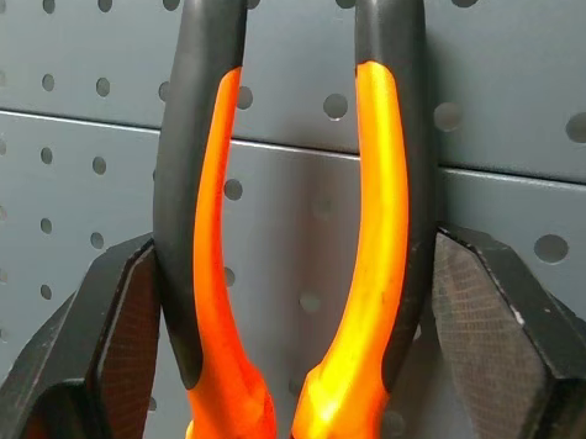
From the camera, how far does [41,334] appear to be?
0.07 m

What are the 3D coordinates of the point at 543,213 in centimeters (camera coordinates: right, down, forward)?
(5.2, -0.1, 10.5)

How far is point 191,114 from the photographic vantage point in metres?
0.08

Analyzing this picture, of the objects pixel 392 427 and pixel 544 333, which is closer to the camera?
pixel 544 333

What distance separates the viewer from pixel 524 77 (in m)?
0.10

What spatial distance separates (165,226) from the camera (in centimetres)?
8.3

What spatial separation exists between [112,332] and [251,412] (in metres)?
0.04

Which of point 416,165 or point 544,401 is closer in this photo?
point 544,401

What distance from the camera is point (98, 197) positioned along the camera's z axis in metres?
0.15

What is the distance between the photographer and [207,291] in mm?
85

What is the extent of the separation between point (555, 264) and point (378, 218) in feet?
0.14

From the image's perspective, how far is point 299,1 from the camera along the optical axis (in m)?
0.12

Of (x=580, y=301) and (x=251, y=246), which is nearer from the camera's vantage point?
(x=580, y=301)

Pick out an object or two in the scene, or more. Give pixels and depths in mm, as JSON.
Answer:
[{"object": "pliers", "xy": [381, 226], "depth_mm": 88}]

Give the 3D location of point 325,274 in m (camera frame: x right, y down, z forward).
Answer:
(0.008, 0.014, 0.126)

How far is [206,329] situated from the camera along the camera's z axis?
0.09 meters

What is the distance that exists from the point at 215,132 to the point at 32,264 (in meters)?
0.12

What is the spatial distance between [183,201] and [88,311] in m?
0.02
